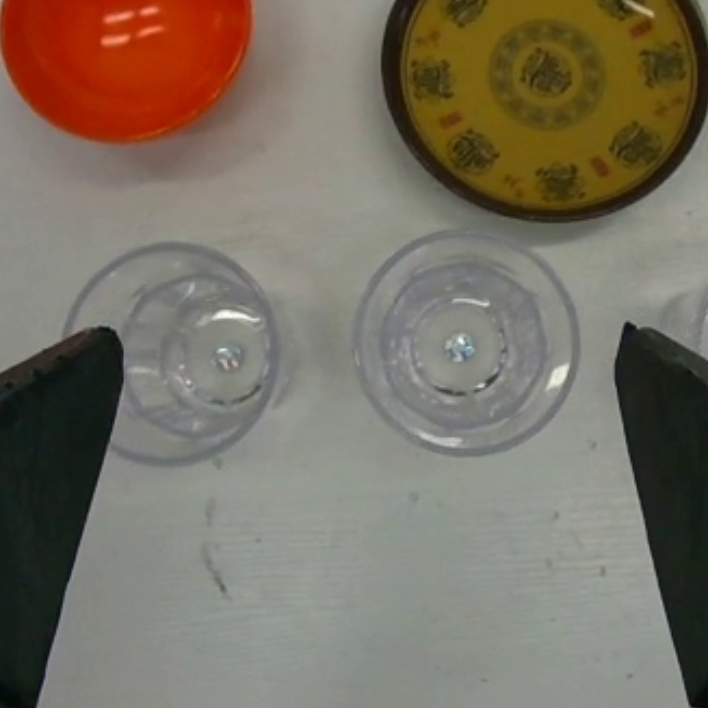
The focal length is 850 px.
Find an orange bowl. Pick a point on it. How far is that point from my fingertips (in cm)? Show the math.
Where the fingertips would meet: pixel (360, 391), depth ≈ 14.8 cm
Orange bowl: pixel (126, 18), depth ≈ 39.8 cm
Ahead = object depth - fingertip depth = 39.8 - 14.8 = 25.0 cm
Right of the fingertips ≈ -12.5 cm
Down from the fingertips ≈ -13.5 cm
Total distance = √(ahead² + right² + down²) = √(25.0² + (-12.5)² + (-13.5)²) = 31.0 cm
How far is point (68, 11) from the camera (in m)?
0.387
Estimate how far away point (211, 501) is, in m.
0.391
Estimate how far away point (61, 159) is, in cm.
41.8
